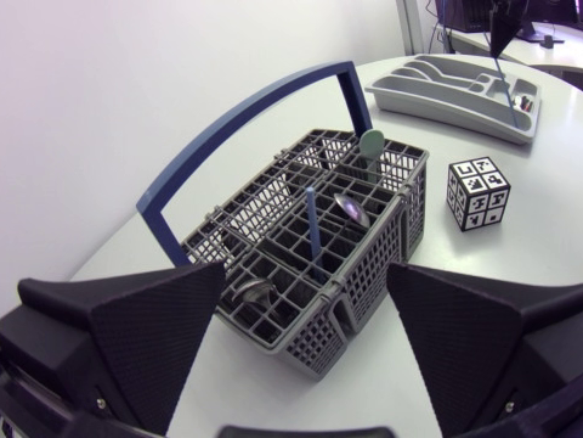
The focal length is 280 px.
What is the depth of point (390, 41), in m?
1.12
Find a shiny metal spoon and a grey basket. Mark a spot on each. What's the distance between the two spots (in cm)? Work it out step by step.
Shiny metal spoon: pixel (350, 206), depth ≈ 18.1 cm
Grey basket: pixel (318, 302), depth ≈ 16.1 cm
Gap in the image plane ≈ 6.3 cm
Depth gap = 18.1 - 16.1 = 2.0 cm
Total distance = sqrt(gap in the image plane^2 + depth gap^2) = sqrt(6.3^2 + 2.0^2) = 6.6 cm
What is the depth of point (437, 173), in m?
0.38
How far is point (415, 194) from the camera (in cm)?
24.7
